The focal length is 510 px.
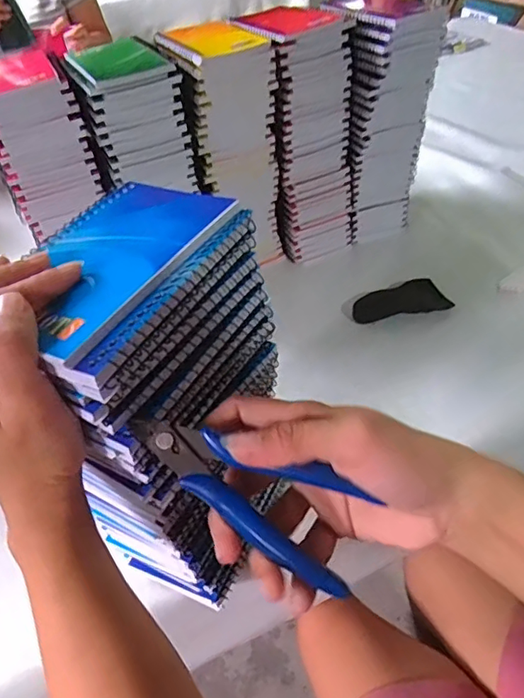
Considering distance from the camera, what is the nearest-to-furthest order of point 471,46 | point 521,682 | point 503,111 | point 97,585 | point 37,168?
point 97,585 < point 521,682 < point 37,168 < point 503,111 < point 471,46

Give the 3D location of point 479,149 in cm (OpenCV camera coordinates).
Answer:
(38.5, -35.5, 90.6)

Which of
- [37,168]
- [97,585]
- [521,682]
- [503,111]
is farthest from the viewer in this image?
[503,111]

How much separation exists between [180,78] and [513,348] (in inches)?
18.38

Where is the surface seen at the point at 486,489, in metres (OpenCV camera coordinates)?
(0.104, 0.065, 0.236)

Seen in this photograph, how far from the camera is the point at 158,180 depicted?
0.544 metres

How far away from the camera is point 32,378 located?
20.7cm

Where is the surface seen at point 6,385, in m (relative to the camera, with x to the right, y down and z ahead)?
(-0.102, 0.015, 0.204)

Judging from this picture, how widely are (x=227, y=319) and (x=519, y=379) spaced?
459mm

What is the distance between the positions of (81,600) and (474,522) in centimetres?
18.2

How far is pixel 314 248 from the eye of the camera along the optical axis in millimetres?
699

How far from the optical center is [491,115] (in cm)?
107.4

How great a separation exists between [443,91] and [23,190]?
38.83 inches

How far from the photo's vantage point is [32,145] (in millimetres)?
506

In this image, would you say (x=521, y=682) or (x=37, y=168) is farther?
(x=37, y=168)

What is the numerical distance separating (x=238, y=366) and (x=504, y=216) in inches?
23.11

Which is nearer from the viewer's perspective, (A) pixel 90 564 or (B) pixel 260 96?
(A) pixel 90 564

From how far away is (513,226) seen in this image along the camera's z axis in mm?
709

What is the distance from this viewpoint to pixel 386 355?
2.030ft

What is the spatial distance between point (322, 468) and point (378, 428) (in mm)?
31

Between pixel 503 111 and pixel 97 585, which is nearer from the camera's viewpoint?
pixel 97 585

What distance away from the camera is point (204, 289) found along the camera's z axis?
0.251 meters

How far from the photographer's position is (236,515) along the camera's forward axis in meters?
0.232
